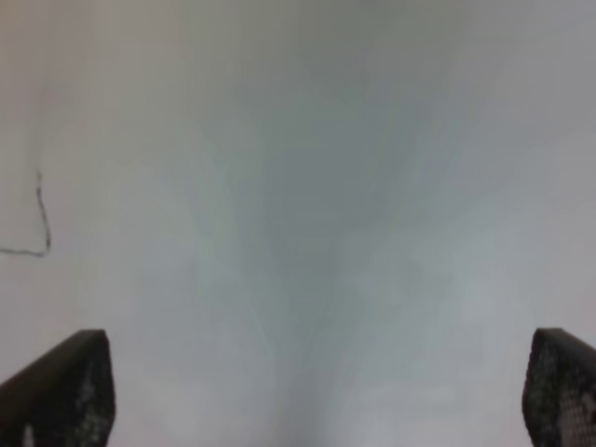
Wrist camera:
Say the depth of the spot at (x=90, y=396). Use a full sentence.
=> The range from the camera to the spot at (x=90, y=396) is 10.9 centimeters.
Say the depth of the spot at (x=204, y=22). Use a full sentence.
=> The range from the camera to the spot at (x=204, y=22) is 22.7 centimeters.
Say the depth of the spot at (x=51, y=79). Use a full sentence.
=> The range from the camera to the spot at (x=51, y=79) is 24.1 centimeters.
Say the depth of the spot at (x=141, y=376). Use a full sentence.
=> The range from the camera to the spot at (x=141, y=376) is 29.1 centimeters.
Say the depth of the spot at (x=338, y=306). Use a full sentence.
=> The range from the camera to the spot at (x=338, y=306) is 26.7 centimeters.
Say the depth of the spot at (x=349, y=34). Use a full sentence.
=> The range from the camera to the spot at (x=349, y=34) is 22.4 centimeters.
